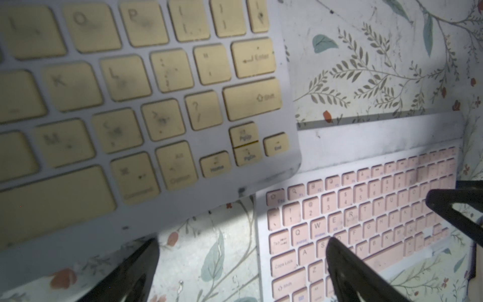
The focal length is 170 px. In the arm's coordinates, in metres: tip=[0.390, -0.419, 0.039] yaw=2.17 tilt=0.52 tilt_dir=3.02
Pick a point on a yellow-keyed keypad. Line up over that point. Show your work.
Yellow-keyed keypad: pixel (156, 91)
Spot straight below the gripper: (231, 230)
Gap right in the picture ≈ -0.039 m
Gap up in the picture ≈ 0.075 m
Picture right, in the arm's axes = (cos(yaw), sin(yaw)) = (cos(2.17), sin(2.17)) = (-0.564, 0.826)
Picture up, in the arm's axes = (-sin(yaw), cos(yaw)) = (-0.826, -0.564)
Move = gap right × picture right + gap up × picture up = -0.039 × (-0.564, 0.826) + 0.075 × (-0.826, -0.564) = (-0.040, -0.075) m
Target = tip + move = (0.390, -0.419) + (-0.040, -0.075) = (0.350, -0.494) m
Length of the move = √((-0.040)² + (-0.075)²) = 0.085 m
Lined up before the move (within 0.02 m)? 0.085 ≥ 0.02, so no
